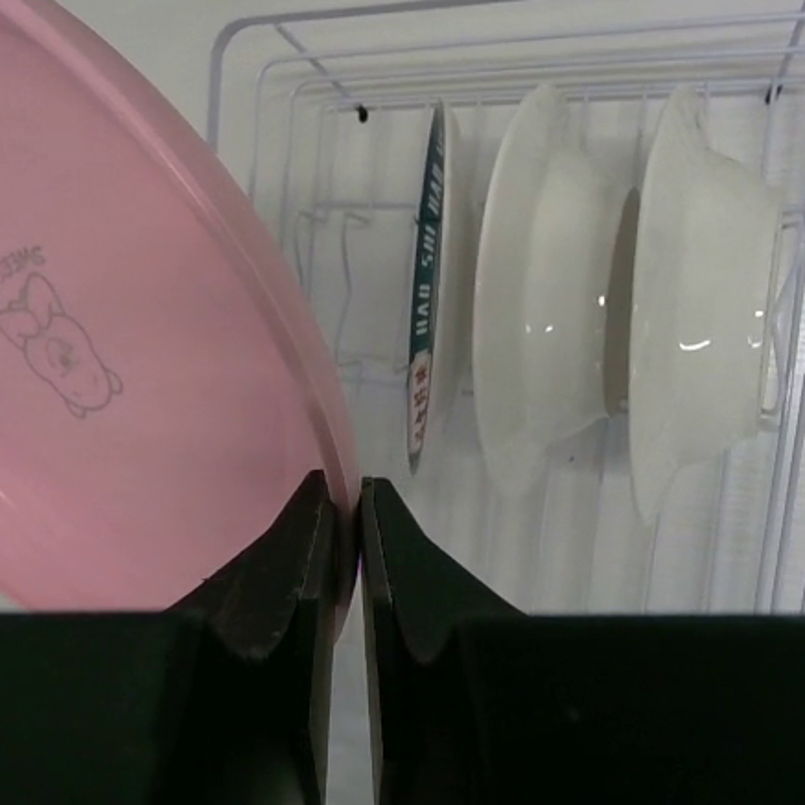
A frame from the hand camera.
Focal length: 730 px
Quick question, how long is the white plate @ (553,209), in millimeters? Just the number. 163
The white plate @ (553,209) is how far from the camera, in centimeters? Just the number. 27
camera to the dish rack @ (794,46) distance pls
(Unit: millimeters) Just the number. 359
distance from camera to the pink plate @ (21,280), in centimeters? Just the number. 17
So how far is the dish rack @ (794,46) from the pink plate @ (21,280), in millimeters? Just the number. 381
